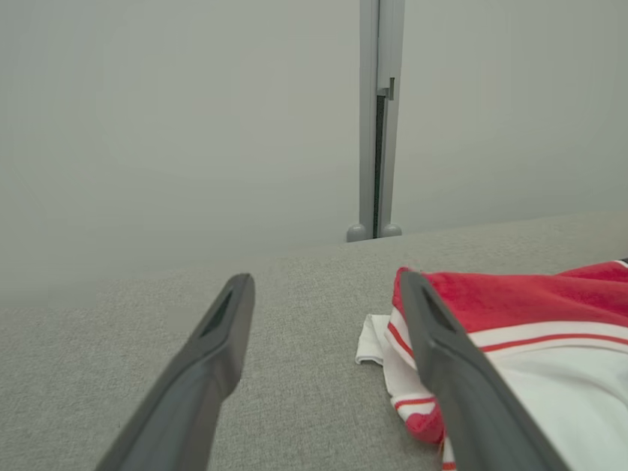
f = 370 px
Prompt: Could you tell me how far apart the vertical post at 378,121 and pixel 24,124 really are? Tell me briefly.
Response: Around 558 millimetres.

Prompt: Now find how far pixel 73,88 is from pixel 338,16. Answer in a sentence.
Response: They're about 408 millimetres apart.

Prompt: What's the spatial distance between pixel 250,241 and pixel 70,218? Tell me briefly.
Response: Around 303 millimetres, point to point.

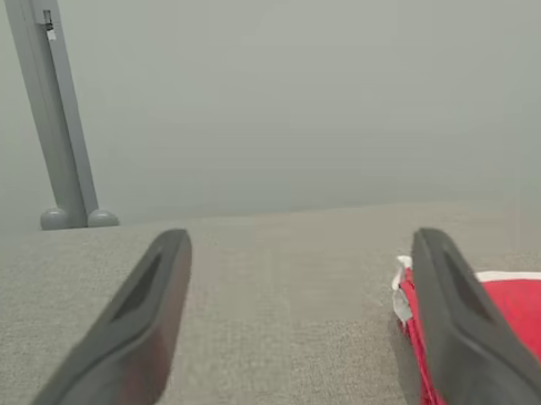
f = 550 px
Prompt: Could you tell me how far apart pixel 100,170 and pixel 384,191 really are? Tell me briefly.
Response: Around 385 millimetres.

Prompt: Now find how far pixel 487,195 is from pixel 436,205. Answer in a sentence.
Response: They're about 330 millimetres apart.

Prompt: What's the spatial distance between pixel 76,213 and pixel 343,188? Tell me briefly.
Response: Around 376 millimetres, point to point.

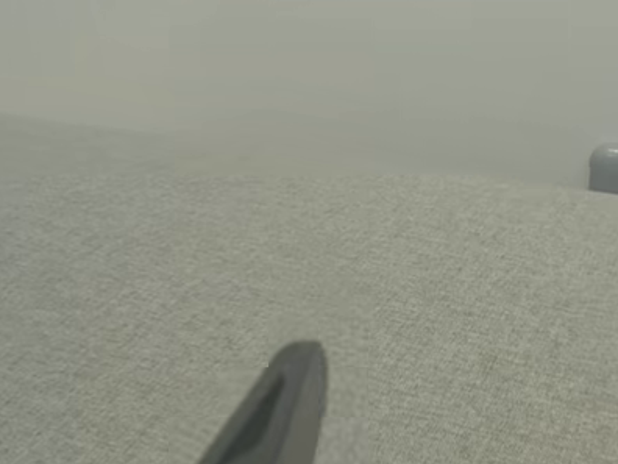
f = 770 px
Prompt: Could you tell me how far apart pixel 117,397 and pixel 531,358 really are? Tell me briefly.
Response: Around 125 millimetres.

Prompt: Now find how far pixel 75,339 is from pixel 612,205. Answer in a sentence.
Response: They're about 210 millimetres apart.

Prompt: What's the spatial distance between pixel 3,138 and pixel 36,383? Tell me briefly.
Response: Around 259 millimetres, point to point.

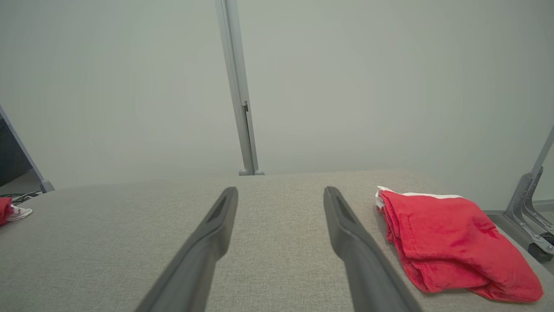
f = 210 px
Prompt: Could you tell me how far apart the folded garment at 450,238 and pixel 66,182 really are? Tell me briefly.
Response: Around 1392 millimetres.

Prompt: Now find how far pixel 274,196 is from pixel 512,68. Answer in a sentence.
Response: They're about 803 millimetres apart.

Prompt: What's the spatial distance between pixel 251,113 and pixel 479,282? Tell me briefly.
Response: Around 691 millimetres, point to point.

